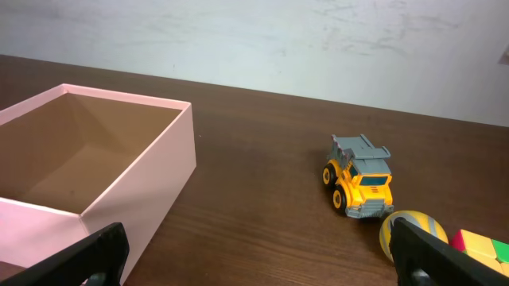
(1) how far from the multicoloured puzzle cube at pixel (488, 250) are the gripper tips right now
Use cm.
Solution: Looks like 25.7 cm.
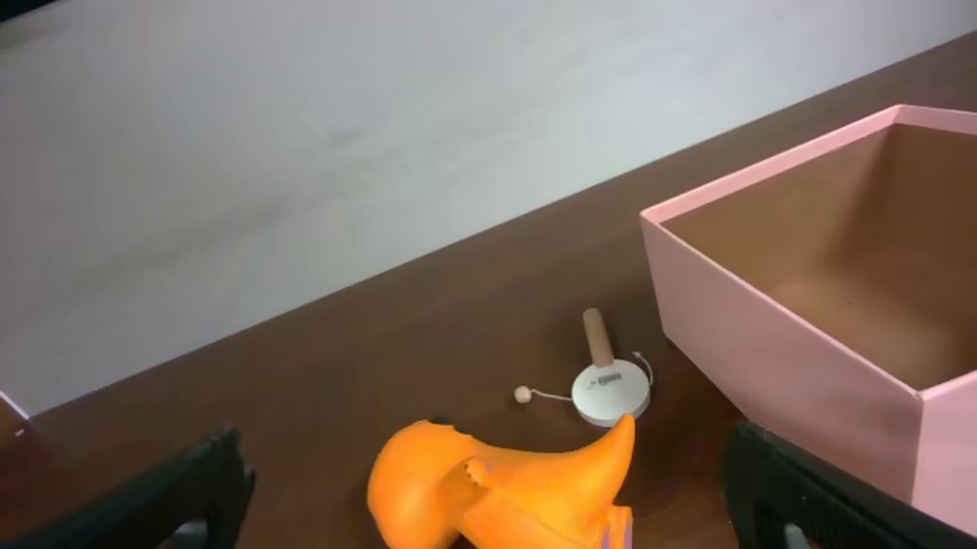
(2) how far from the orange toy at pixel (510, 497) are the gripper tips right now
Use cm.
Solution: Looks like 13.8 cm.
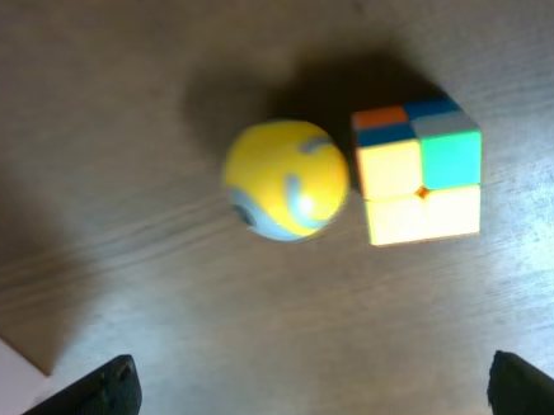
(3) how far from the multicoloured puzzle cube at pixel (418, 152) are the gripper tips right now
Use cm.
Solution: Looks like 10.6 cm.
